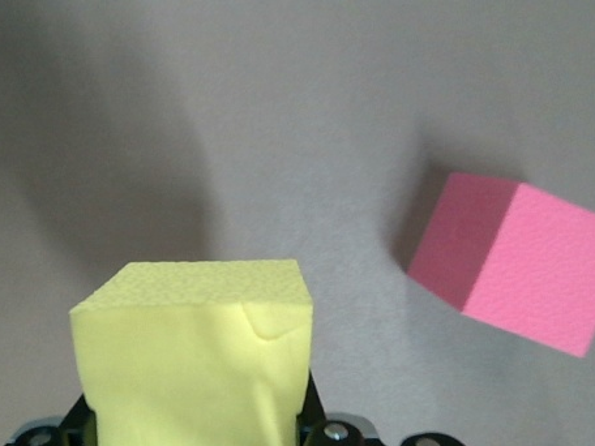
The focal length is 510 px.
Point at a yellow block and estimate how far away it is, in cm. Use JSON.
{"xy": [192, 351], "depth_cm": 12.4}
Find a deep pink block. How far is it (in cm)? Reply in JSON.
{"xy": [523, 260], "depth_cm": 20.6}
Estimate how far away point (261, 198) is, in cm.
25.5
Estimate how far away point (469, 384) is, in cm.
27.5
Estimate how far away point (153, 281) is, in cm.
15.1
